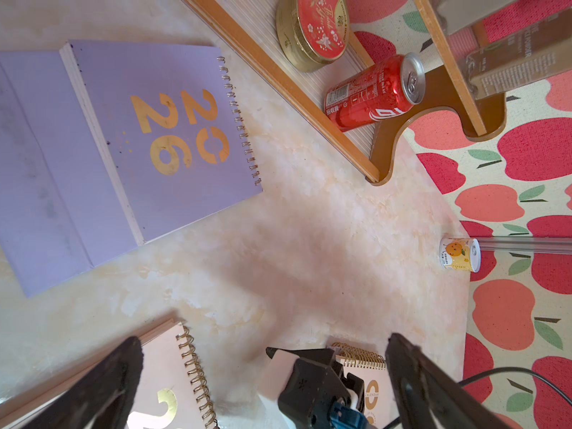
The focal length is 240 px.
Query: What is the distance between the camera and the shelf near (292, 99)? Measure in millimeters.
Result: 298
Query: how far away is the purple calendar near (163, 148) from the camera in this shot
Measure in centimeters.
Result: 20
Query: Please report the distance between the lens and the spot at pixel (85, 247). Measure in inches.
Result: 7
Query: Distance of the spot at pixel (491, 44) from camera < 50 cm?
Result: Yep.
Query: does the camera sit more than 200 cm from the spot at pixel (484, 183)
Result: Nope.
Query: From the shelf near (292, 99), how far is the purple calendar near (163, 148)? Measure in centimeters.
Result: 17
